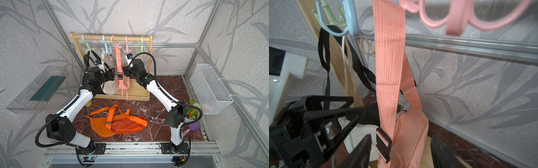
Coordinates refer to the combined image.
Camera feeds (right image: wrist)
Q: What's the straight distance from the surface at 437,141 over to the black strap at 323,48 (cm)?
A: 32.7 centimetres
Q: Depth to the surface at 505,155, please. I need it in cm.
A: 38.8 centimetres
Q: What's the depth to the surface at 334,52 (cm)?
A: 30.8 centimetres
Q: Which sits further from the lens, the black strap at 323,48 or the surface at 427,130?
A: the surface at 427,130
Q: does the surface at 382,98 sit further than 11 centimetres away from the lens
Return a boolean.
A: true
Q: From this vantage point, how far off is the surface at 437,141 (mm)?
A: 80 millimetres
